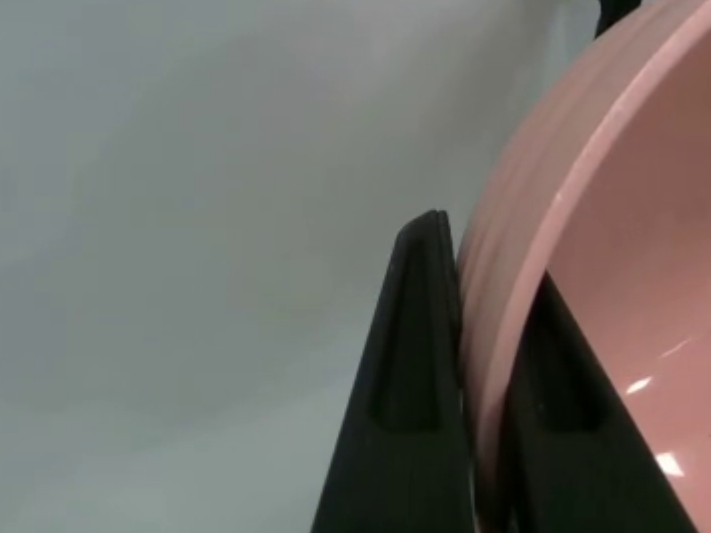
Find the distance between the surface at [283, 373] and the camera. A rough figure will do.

24 cm

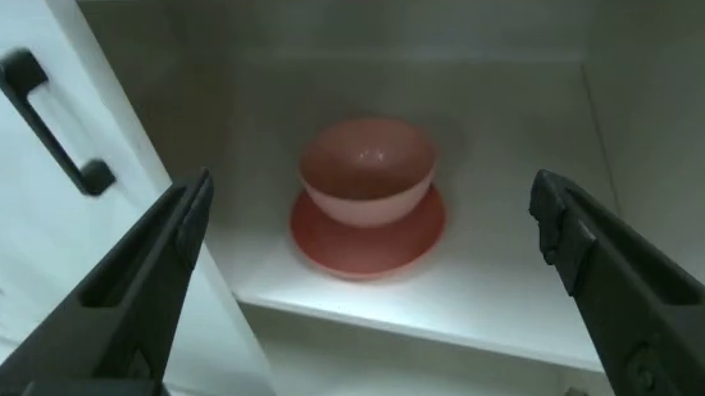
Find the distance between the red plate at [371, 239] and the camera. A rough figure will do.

42 cm

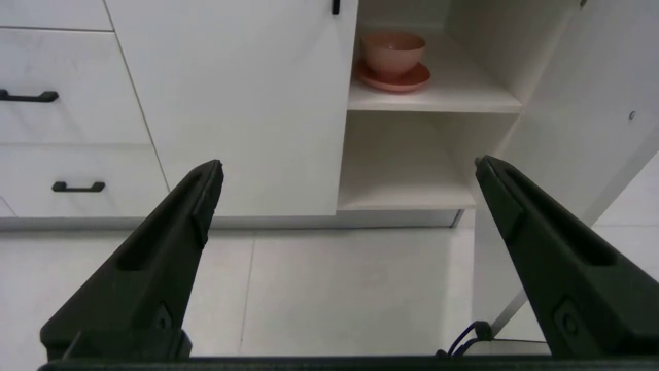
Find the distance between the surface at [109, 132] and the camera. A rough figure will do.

65 cm

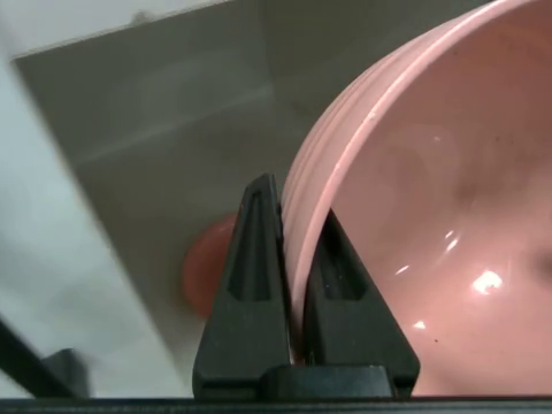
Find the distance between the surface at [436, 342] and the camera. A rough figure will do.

17 cm

